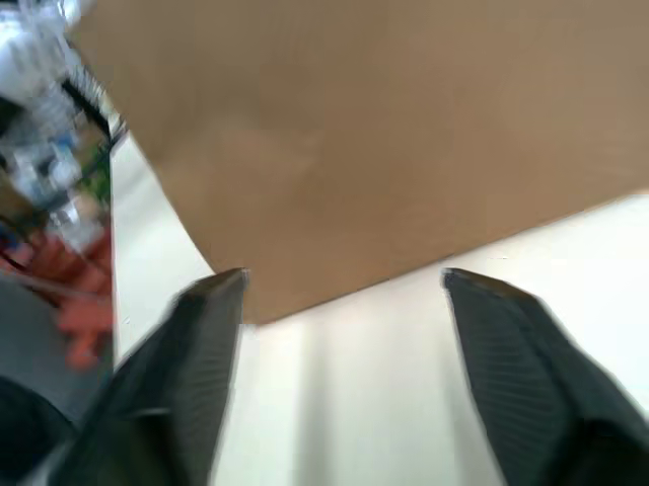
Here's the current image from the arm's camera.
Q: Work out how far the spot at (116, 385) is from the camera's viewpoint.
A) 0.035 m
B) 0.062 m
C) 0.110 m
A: B
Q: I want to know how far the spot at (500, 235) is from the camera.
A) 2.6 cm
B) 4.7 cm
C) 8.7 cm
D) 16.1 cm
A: D
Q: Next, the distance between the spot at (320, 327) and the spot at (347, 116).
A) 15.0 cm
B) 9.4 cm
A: B
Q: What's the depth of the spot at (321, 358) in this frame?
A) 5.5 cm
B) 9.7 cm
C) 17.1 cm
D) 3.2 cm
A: C
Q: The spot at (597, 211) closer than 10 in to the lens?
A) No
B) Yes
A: B
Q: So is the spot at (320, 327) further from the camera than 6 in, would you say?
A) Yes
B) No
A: A
